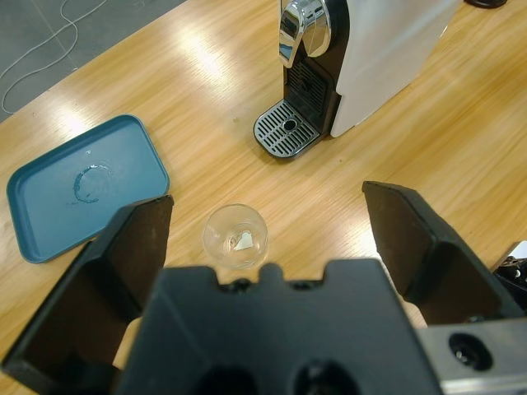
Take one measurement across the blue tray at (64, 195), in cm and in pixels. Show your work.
Real size ≈ 23.9 cm
Edges: (14, 224), (154, 149)
Size in pixels = √((154 − 14)² + (224 − 149)²) = 159 px
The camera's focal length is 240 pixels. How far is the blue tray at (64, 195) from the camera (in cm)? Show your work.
Depth = focal length × real size / size in pixels = 240 × 23.9 / 159 = 36.1 cm
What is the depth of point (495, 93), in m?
0.38
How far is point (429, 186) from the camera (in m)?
0.35
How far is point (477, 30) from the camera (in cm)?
42.0
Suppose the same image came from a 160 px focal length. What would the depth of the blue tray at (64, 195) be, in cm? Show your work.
Depth = focal length × real size / size in pixels = 160 × 23.9 / 159 = 24.1 cm
